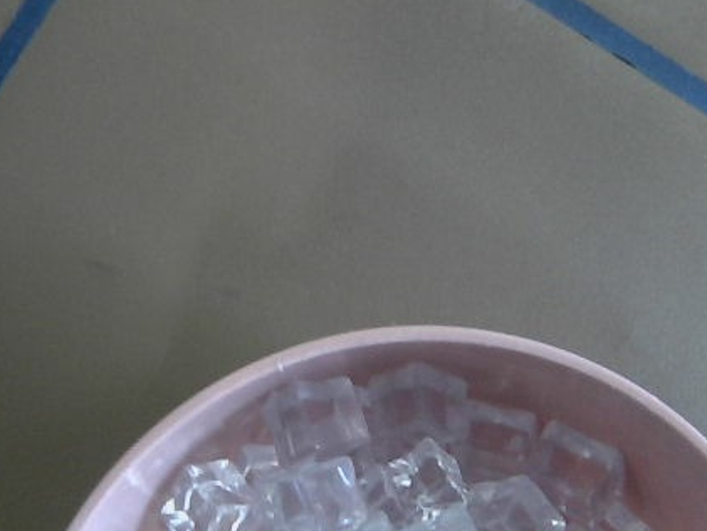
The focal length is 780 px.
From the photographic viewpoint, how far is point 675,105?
0.981 feet

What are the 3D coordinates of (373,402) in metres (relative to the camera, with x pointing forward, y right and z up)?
(0.242, 0.006, -0.043)

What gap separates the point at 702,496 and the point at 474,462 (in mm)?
66

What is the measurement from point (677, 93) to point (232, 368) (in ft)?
0.64

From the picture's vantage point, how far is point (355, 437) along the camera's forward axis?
23.7cm

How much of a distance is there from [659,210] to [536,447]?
4.34 inches

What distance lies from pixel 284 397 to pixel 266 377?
47mm

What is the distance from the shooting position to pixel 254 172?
0.953ft

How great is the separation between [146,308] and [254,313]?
40 millimetres

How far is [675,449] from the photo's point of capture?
202 mm

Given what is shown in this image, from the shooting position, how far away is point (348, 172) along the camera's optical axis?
11.50 inches

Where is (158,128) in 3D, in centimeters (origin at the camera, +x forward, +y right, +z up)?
(28.9, -7.2, 5.1)

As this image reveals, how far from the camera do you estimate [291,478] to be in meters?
0.23

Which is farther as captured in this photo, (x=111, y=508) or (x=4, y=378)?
(x=4, y=378)

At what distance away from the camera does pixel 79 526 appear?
0.18 m

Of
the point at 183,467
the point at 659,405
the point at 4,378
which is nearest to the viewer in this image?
the point at 659,405

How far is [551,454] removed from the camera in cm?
24.3

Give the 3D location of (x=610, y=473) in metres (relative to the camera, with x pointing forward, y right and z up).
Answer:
(0.240, 0.080, -0.064)

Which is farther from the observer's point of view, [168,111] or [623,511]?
[168,111]

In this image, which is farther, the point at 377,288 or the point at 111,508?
the point at 377,288

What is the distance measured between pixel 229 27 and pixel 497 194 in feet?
0.38

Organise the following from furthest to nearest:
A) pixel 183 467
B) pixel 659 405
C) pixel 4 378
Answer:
pixel 4 378 > pixel 183 467 > pixel 659 405

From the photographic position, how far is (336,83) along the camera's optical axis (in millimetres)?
293
